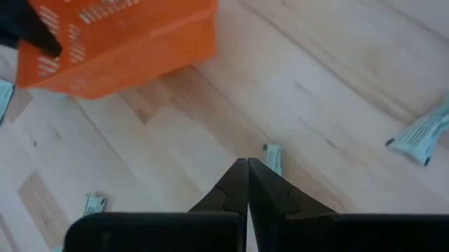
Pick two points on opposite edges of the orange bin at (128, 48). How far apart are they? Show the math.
Actual size ≈ 14.7 cm
Edge pixels: (19, 49), (214, 49)
Size in pixels = 214 - 19 = 195 px
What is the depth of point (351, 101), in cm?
18.9
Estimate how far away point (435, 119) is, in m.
0.163
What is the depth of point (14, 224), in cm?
26.9
